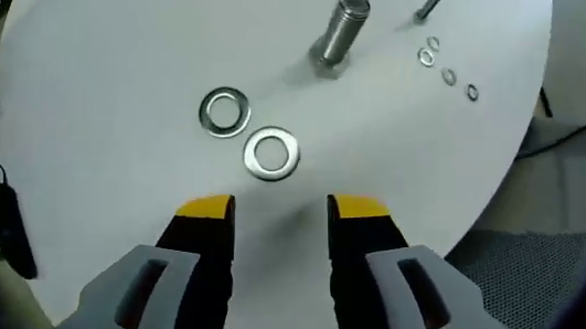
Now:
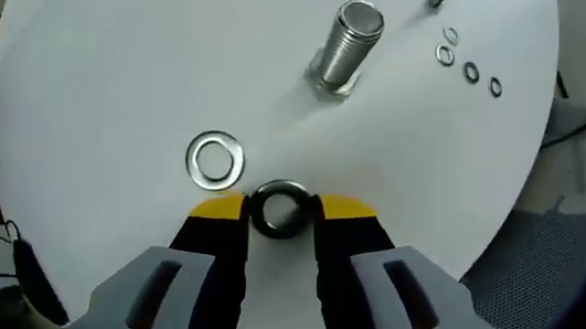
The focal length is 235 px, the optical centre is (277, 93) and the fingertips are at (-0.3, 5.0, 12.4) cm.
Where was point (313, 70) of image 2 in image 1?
[316, 49]
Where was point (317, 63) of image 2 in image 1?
[319, 43]
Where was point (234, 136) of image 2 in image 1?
[243, 93]
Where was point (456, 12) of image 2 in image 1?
[440, 25]
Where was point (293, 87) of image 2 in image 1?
[295, 62]
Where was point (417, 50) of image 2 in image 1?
[403, 51]
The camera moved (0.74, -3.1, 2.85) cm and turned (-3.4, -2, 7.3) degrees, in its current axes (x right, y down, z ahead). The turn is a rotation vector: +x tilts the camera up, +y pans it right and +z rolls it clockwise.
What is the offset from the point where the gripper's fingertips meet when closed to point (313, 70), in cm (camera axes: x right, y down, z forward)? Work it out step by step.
Same point in image 1: (316, 49)
Lens distortion: small
With the camera's turn undone = (316, 49) rotated by (3.4, 2, -7.3) degrees = (318, 29)
Shift in y = 29 - 70 = -41 px
Pixels from centre = 29 - 93 = -64 px
Depth = (focal length · move down - pixels from centre · move ahead) / shift = (235 · (-3.1) - (-64) · 2.85) / (-41) = (-728.5 - (-182.4)) / (-41) = -546.1 / (-41) = 13.3 cm
Right of the camera = (x - centre x) · depth / focal length = (313 - 277) · 13.3 / 235 = 2.0 cm
Down from the camera = (y - centre y) · depth / focal length = (70 - 93) · 13.3 / 235 = -1.3 cm
Offset = (right, down, depth) - fingertips = (2.0, -1.3, 13.3) - (-0.3, 5.0, 12.4) = (2.3, -6.3, 0.9) cm
If I closed now, would that point be between the fingertips? no
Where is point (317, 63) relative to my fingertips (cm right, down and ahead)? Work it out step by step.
Same point in image 1: (319, 43)
Lens distortion: small
With the camera's turn undone = (319, 43) rotated by (3.4, 2, -7.3) degrees = (320, 22)
Shift in y = 22 - 63 = -41 px
Pixels from centre = 22 - 93 = -71 px
Depth = (focal length · move down - pixels from centre · move ahead) / shift = (235 · (-3.1) - (-71) · 2.85) / (-41) = (-728.5 - (-202.35)) / (-41) = -526.15 / (-41) = 12.8 cm
Right of the camera = (x - centre x) · depth / focal length = (317 - 277) · 12.8 / 235 = 2.2 cm
Down from the camera = (y - centre y) · depth / focal length = (63 - 93) · 12.8 / 235 = -1.6 cm
Offset = (right, down, depth) - fingertips = (2.2, -1.6, 12.8) - (-0.3, 5.0, 12.4) = (2.5, -6.6, 0.4) cm
If I closed now, would that point be between the fingertips? no
